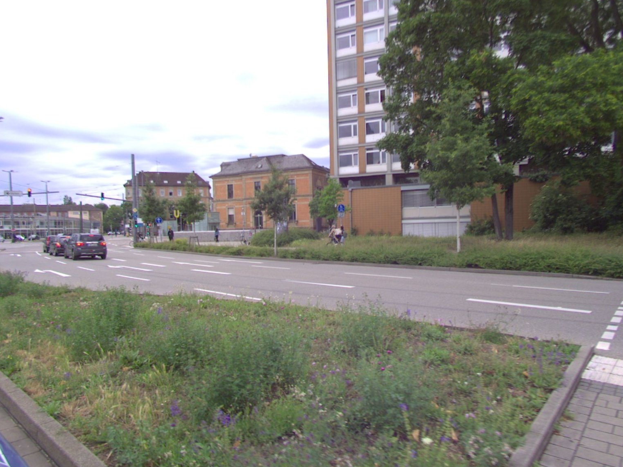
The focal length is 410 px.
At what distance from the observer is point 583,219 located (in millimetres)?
27719

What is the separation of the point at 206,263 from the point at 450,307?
1755 cm

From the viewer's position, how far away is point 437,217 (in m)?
35.1

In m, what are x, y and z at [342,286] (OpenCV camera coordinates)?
(0.90, 1.50, 11.79)

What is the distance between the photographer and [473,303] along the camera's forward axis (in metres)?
8.59

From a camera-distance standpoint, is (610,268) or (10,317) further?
(610,268)

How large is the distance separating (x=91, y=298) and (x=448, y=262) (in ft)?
40.0

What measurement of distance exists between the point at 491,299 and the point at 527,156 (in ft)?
39.4

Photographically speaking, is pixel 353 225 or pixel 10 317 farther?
pixel 353 225

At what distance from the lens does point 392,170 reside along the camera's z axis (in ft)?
161

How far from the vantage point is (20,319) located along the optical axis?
747 cm

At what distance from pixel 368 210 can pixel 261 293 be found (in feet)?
91.4

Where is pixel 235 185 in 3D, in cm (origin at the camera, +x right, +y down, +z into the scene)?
(-1337, -823, 7235)

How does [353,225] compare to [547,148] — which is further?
[353,225]

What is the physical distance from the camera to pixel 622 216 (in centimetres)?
2652

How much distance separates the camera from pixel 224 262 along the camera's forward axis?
24379mm

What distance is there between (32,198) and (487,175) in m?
44.5

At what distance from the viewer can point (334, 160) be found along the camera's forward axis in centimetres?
5160

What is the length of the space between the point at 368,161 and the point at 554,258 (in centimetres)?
4418

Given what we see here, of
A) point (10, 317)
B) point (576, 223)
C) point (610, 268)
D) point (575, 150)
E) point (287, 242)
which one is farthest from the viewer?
point (287, 242)

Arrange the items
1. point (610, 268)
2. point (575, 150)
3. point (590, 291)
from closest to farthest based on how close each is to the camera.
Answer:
point (590, 291) → point (610, 268) → point (575, 150)

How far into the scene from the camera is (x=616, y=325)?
6.36 metres

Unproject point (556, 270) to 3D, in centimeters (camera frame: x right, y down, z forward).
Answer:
(786, 117, 1305)
